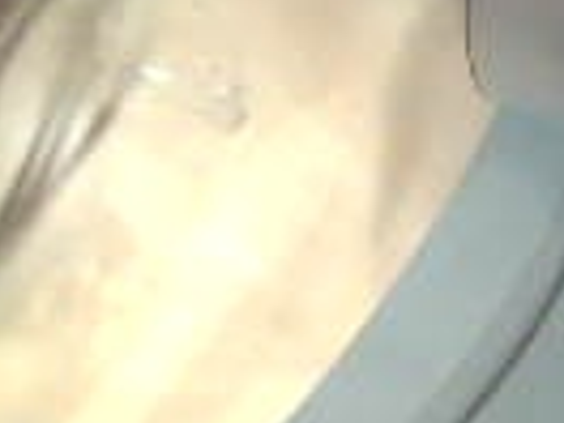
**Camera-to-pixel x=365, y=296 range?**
It's 30.4 centimeters away.

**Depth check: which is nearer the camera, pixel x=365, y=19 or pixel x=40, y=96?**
Pixel x=40, y=96, by the look of it.

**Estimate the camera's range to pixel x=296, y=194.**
It's 19.2 centimeters away.

